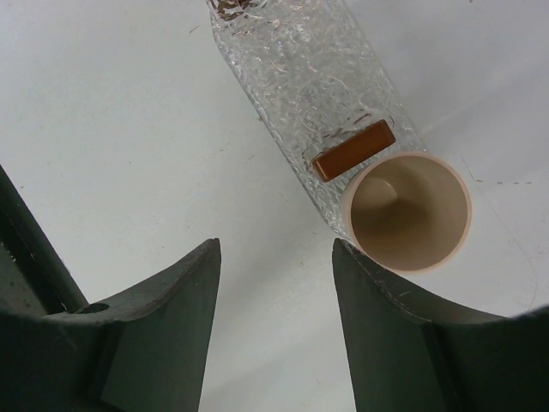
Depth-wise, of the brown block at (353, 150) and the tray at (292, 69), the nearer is the brown block.
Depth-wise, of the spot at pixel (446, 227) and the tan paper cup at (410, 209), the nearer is the spot at pixel (446, 227).
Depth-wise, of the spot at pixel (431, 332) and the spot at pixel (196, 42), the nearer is the spot at pixel (431, 332).
